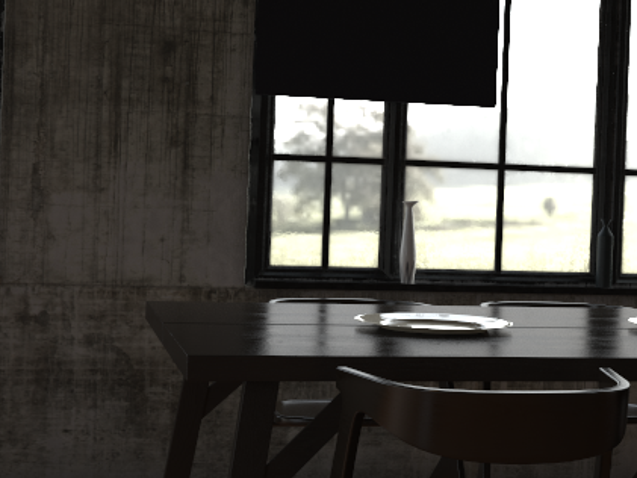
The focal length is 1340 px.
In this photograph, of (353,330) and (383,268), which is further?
(383,268)

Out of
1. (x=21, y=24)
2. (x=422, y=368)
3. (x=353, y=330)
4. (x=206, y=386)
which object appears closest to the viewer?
(x=422, y=368)

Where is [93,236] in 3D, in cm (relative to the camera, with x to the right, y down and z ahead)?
(-104, -1, 629)

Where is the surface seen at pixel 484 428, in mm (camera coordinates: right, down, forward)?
(393, 447, 3155)

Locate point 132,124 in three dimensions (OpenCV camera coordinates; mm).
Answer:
(-863, -534, 6302)

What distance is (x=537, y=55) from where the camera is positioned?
22.2 ft

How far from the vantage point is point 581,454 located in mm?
3223

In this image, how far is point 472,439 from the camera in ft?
10.4

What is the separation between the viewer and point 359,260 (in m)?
6.64

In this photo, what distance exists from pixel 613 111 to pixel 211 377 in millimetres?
3870

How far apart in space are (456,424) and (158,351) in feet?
11.1

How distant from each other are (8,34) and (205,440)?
2.10 metres

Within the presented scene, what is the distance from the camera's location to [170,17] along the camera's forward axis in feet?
20.7

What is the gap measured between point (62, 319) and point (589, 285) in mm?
2632

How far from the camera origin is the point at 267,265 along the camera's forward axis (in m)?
6.55

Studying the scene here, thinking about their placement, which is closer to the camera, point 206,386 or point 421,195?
point 206,386

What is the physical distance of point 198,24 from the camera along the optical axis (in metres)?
6.34

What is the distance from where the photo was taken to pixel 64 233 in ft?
20.6

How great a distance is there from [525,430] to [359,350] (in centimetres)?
74

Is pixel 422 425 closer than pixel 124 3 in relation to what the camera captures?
Yes

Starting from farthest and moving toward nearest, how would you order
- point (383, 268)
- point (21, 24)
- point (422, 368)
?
point (383, 268), point (21, 24), point (422, 368)

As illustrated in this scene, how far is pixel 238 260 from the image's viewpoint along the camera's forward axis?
21.1 ft

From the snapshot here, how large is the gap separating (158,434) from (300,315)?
1.89 m
